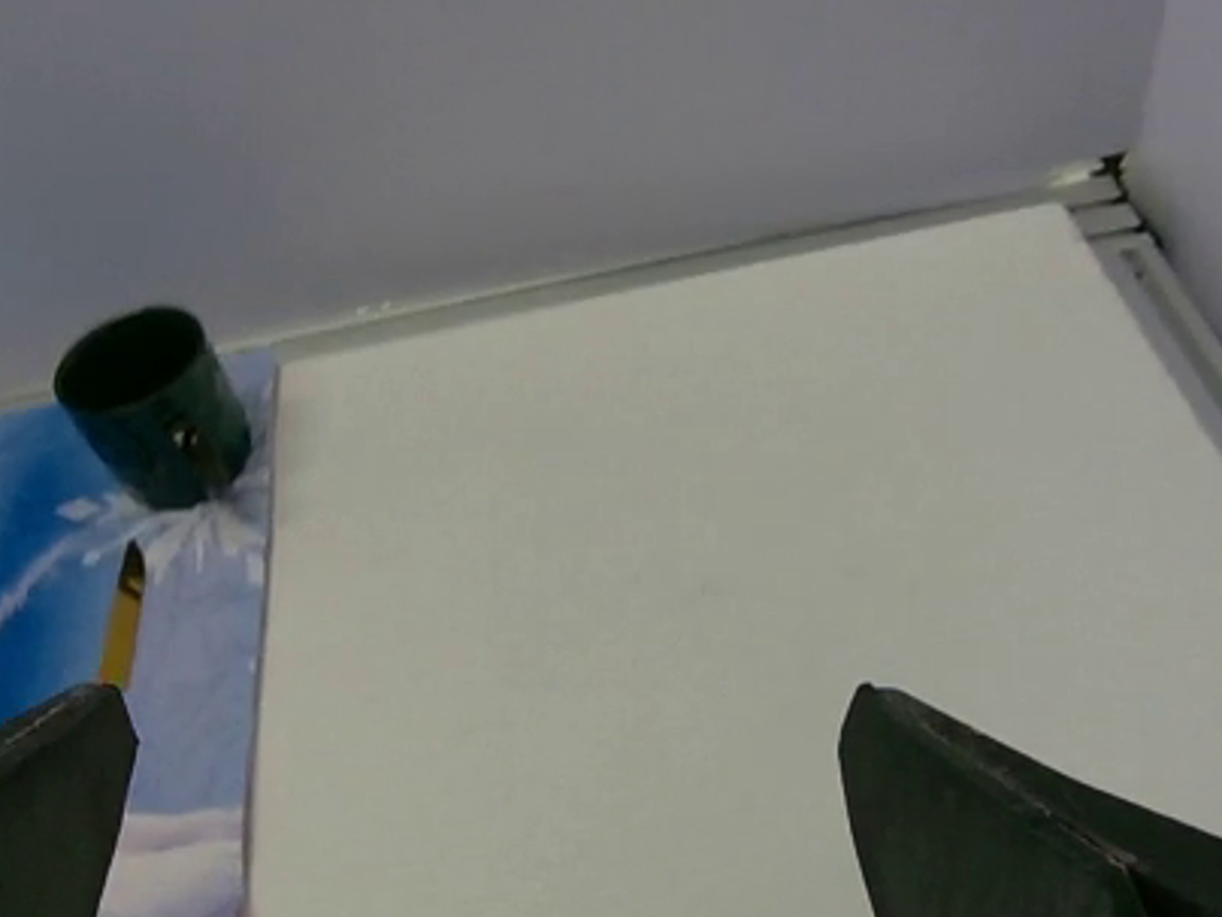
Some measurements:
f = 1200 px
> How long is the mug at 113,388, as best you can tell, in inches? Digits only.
4.5
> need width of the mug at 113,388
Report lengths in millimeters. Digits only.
82
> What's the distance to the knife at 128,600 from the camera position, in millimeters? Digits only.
649
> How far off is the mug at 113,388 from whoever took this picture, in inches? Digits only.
27.2
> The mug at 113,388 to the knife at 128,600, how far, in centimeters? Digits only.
12.9
